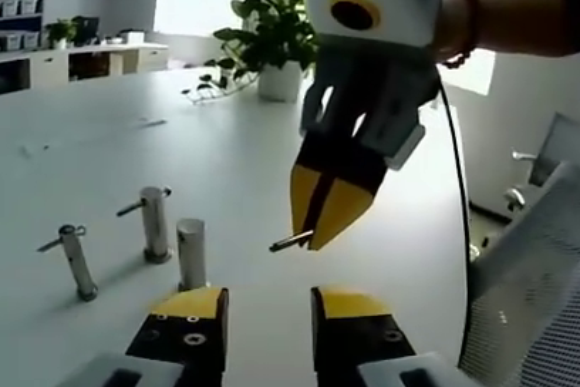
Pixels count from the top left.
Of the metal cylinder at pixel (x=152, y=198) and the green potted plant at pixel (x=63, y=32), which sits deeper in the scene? The green potted plant
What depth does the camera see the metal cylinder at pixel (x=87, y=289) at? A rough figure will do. 18 centimeters
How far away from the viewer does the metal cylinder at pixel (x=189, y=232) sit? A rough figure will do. 19 centimeters
